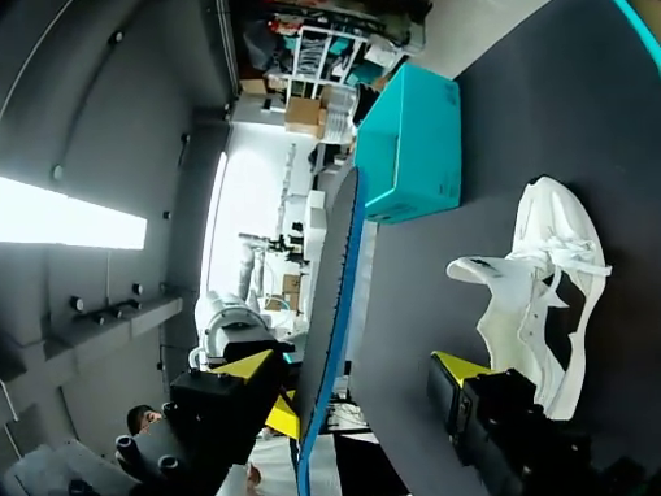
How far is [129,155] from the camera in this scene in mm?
2802

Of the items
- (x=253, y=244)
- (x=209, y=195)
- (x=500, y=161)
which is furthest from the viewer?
(x=209, y=195)

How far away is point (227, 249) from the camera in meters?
4.62

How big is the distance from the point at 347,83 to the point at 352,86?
0.12m

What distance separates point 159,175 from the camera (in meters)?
3.75

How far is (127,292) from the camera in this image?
316.9cm

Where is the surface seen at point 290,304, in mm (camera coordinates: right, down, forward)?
(-679, 936, 4456)

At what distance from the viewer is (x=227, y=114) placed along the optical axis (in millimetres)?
4548

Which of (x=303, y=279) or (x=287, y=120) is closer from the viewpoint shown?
(x=287, y=120)

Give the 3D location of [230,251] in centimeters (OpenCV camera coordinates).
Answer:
(-177.6, 5.0, 462.0)

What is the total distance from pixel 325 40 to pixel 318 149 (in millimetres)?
1710

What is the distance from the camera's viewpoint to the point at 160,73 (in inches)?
110.65

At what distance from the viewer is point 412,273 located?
0.64 metres

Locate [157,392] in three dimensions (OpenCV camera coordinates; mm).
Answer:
(-3331, 2660, 3853)

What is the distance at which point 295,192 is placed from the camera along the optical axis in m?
4.60

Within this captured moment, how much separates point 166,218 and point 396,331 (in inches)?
189.27

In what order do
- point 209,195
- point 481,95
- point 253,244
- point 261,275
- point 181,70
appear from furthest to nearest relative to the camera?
point 209,195 → point 181,70 → point 261,275 → point 253,244 → point 481,95

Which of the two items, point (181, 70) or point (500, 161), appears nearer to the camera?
point (500, 161)

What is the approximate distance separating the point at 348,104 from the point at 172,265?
157.82 inches

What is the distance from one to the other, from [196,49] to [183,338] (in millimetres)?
4841

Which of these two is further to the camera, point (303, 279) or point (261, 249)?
point (303, 279)

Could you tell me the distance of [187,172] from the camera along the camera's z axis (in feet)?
14.70

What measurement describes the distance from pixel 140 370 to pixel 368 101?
4834 millimetres
